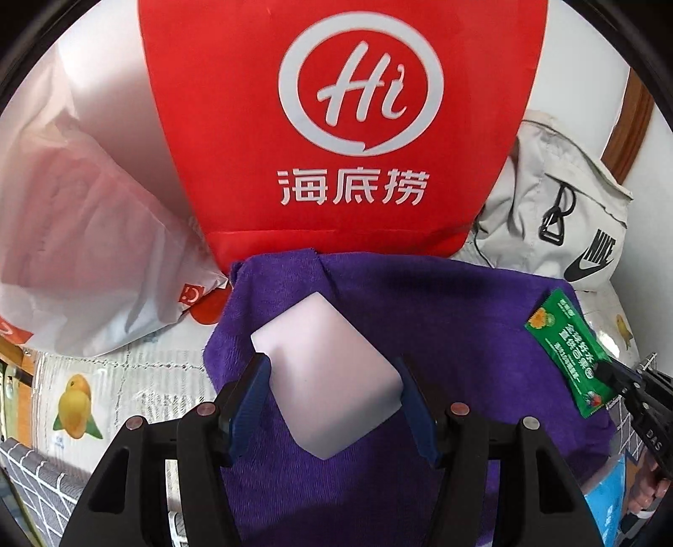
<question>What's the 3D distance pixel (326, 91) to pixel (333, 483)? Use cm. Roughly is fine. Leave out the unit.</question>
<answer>22</answer>
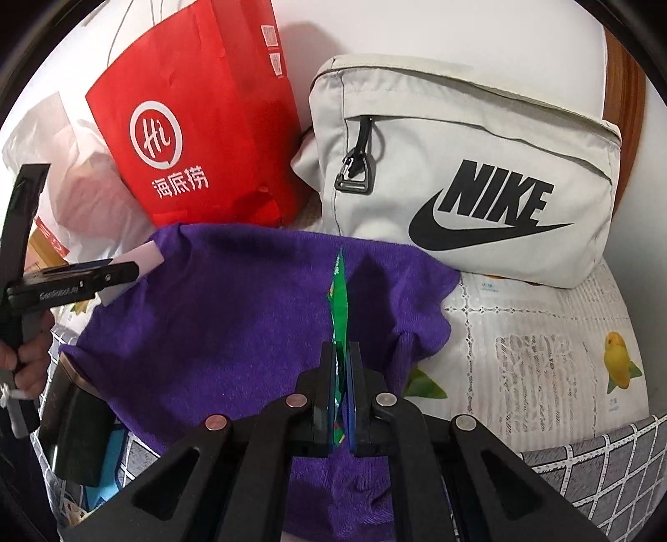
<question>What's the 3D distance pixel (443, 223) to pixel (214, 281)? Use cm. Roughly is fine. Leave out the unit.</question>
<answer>22</answer>
